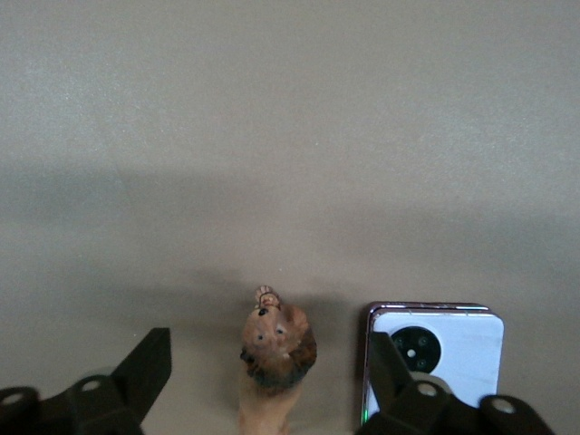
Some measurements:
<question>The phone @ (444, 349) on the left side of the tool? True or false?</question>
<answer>false</answer>
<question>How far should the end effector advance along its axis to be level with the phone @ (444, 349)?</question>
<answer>27 mm</answer>
